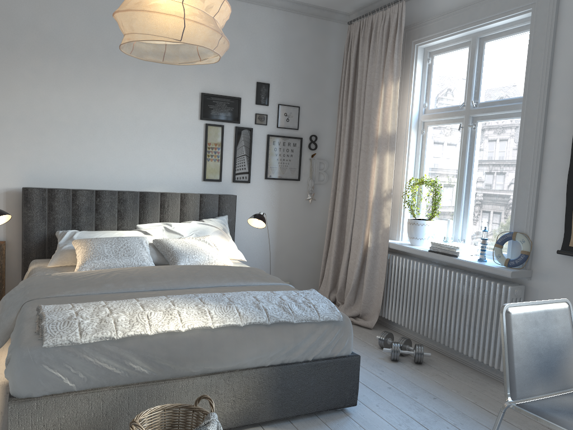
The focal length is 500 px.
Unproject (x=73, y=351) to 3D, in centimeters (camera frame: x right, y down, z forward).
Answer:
(-86, 52, 201)

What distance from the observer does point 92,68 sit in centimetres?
391

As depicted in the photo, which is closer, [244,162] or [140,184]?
[140,184]

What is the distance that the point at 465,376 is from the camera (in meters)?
3.26

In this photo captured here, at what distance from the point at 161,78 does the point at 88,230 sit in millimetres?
1400

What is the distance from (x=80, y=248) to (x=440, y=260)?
2.49 m

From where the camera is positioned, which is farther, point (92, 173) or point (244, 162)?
point (244, 162)

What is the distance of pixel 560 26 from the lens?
2915mm

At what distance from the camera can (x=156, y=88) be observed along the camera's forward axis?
415 centimetres

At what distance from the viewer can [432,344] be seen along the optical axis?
379cm

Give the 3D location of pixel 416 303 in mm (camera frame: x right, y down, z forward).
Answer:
(993, 606, 3805)

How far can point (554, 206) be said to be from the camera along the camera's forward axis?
2.94m

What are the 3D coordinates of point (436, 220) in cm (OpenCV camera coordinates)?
(120, -3, 399)

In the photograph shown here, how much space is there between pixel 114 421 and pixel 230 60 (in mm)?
3247

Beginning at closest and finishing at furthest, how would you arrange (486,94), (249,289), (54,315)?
(54,315)
(249,289)
(486,94)

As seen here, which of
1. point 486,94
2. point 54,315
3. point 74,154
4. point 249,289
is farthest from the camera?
point 74,154

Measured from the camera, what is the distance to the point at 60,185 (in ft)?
12.8

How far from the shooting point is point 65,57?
382cm

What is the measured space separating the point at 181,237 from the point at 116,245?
2.25ft

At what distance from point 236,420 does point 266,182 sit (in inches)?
105

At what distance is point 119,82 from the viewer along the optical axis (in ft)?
13.2

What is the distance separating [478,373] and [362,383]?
34.0 inches
